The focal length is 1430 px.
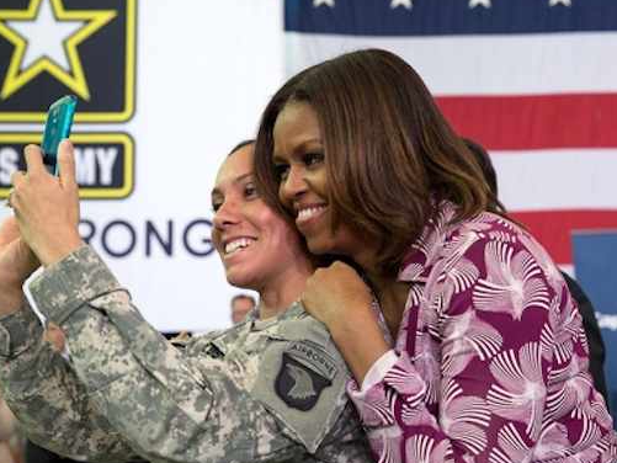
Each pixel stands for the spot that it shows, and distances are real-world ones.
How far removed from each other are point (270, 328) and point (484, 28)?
7.80 meters

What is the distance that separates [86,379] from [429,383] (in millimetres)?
391

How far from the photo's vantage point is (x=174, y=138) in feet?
31.2

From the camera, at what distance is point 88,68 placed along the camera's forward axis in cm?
952

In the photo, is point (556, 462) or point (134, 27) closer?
point (556, 462)

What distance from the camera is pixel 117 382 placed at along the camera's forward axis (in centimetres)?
153

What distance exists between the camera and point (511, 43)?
9.30 metres

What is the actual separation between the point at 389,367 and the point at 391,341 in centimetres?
16

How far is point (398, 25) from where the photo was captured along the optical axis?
9.30 meters

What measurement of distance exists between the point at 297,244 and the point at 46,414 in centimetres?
39

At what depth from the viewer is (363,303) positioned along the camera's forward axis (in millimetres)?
1683

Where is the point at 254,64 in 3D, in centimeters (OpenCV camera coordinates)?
(-36, -110, 951)

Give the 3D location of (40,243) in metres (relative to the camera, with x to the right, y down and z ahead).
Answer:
(-0.30, 0.01, 1.60)

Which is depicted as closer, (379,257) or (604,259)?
(379,257)

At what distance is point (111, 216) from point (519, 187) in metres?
2.68

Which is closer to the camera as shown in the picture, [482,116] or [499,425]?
[499,425]

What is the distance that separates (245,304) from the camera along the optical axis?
866 cm

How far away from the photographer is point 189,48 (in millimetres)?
9557

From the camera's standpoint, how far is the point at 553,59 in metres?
9.27

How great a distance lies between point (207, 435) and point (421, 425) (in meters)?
0.23

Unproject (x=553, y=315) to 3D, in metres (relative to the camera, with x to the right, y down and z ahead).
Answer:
(0.28, 0.10, 1.62)
